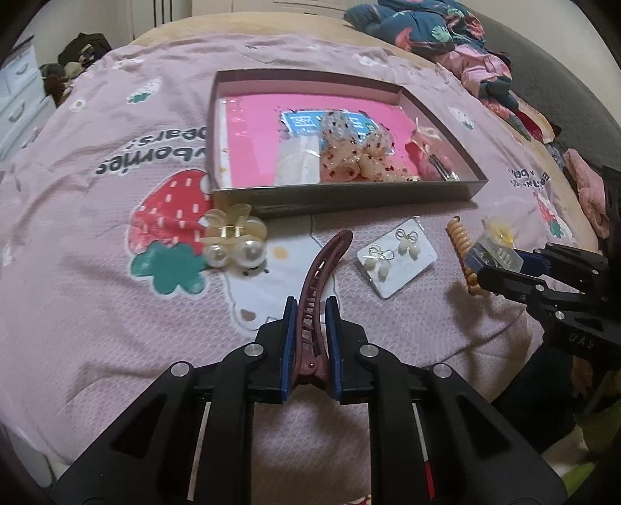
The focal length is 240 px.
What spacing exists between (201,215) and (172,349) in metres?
0.10

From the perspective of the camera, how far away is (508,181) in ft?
1.00

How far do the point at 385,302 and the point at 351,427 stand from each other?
9.2 centimetres

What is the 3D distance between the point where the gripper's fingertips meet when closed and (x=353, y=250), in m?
0.07

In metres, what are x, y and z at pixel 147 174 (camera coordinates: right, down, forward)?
(-0.151, -0.068, 0.177)

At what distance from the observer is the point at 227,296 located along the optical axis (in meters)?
0.14

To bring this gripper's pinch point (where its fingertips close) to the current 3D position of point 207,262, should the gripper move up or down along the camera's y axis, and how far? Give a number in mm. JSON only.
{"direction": "up", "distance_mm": 25}

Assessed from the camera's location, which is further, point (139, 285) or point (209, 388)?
point (139, 285)

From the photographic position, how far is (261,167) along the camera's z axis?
206 millimetres

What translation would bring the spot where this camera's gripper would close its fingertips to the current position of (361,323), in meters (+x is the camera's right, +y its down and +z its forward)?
(0.035, 0.016, 0.022)

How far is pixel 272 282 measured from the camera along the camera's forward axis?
0.16m

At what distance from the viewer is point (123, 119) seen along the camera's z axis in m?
0.20

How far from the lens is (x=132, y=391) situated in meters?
0.10

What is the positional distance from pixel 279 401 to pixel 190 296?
0.10 m

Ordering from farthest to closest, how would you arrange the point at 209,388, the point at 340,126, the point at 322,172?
1. the point at 340,126
2. the point at 322,172
3. the point at 209,388

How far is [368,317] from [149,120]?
308 mm

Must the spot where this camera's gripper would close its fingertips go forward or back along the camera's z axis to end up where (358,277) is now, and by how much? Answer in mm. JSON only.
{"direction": "forward", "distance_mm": 38}

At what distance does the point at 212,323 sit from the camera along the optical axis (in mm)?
133

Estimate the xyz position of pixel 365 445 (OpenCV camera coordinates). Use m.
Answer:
(0.036, 0.131, 0.115)

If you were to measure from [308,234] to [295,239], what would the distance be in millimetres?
11

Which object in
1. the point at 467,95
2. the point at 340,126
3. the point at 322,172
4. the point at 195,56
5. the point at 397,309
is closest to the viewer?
the point at 397,309

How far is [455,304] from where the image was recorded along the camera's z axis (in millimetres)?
174

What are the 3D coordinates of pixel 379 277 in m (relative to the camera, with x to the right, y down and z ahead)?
(0.050, 0.022, 0.167)

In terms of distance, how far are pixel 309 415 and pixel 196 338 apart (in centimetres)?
8.3

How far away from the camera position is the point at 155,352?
0.376ft

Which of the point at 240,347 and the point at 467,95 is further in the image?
the point at 467,95

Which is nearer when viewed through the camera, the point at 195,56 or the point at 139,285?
the point at 139,285
